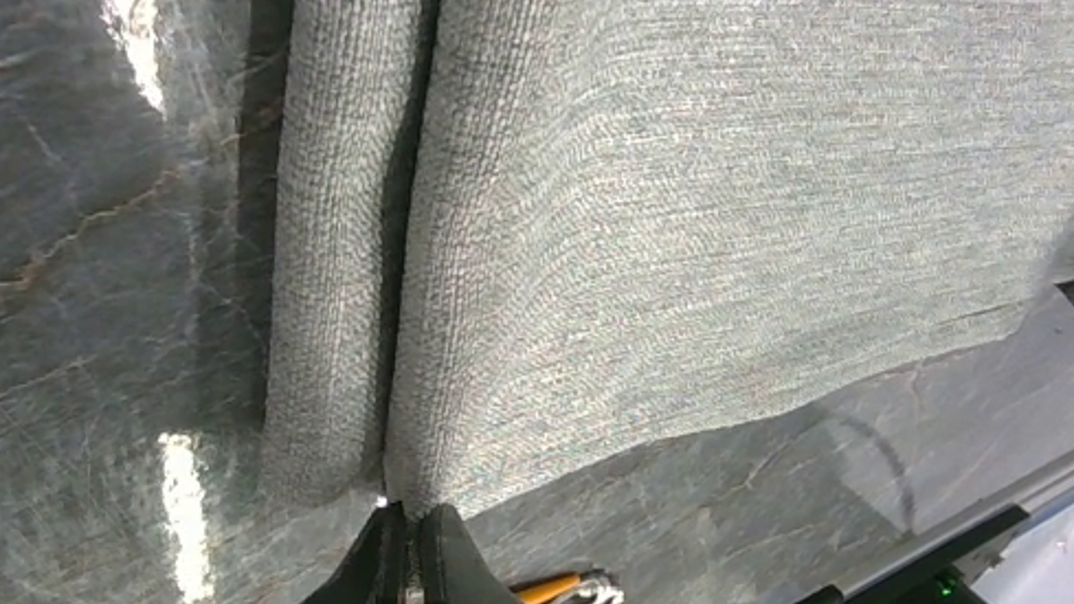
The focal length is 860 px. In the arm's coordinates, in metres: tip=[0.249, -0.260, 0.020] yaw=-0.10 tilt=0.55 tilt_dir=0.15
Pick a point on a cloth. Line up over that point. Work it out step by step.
Cloth: at (769, 146)
Spot straight below the gripper: (388, 493)
Gap right in the picture: about 0.077 m
Gap up in the picture: about 0.048 m
Picture right, in the arm's axes = (cos(yaw), sin(yaw)) = (cos(-0.10), sin(-0.10)) = (0.995, -0.100)
Picture up, in the arm's axes = (-sin(yaw), cos(yaw)) = (0.100, 0.995)
Move = gap right * picture right + gap up * picture up = 0.077 * (0.995, -0.100) + 0.048 * (0.100, 0.995) = (0.081, 0.040) m
New position = tip + move = (0.249, -0.260) + (0.081, 0.040) = (0.330, -0.220) m
Length of the move = sqrt(0.081^2 + 0.040^2) = 0.090 m
Lined up to begin with (within 0.02 m)? 0.090 >= 0.02, so no
